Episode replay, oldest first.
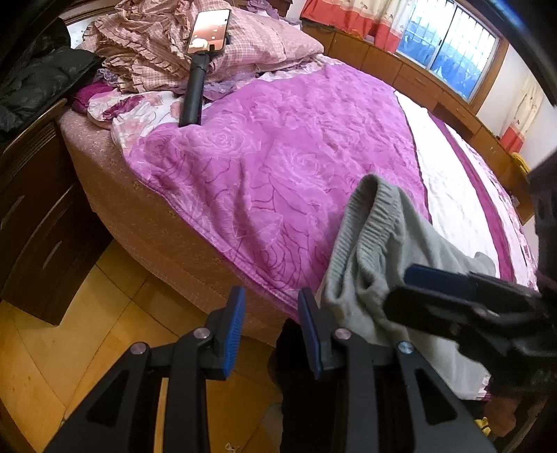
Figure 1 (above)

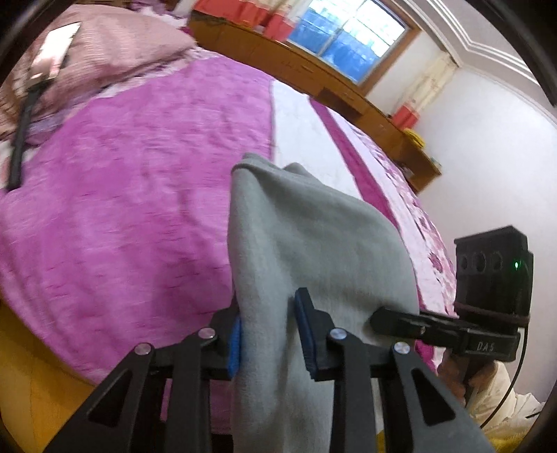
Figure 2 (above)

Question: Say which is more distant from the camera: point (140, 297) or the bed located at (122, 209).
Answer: bed located at (122, 209)

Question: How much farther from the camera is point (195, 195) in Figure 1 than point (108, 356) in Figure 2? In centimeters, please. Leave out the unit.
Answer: 8

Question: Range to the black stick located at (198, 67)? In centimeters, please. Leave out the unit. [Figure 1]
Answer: 25

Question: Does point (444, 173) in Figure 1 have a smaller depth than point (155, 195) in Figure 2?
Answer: Nope

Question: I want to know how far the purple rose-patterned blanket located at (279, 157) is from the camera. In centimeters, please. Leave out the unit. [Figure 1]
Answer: 23

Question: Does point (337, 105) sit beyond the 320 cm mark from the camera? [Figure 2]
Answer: Nope

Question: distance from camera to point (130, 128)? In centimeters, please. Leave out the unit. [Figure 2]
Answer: 27

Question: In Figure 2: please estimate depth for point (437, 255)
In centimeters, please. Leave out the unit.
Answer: 69

